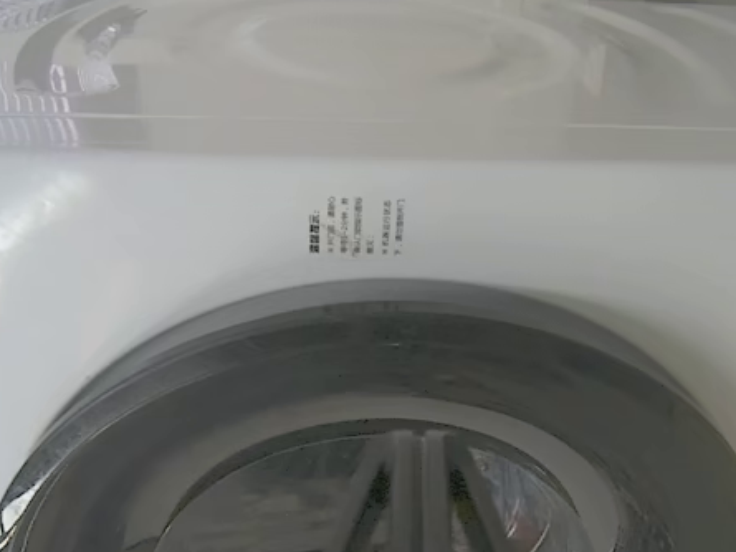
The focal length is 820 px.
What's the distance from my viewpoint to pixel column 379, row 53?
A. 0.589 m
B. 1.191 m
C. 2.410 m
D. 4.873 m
A
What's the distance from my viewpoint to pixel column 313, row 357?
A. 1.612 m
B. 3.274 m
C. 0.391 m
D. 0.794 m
C
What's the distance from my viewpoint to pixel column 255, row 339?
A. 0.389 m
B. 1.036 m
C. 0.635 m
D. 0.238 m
A
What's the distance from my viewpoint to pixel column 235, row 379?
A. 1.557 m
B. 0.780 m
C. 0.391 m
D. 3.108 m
C
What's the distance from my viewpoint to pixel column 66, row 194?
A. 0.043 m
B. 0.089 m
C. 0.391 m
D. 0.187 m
C
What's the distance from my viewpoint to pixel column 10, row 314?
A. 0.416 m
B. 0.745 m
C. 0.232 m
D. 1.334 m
A
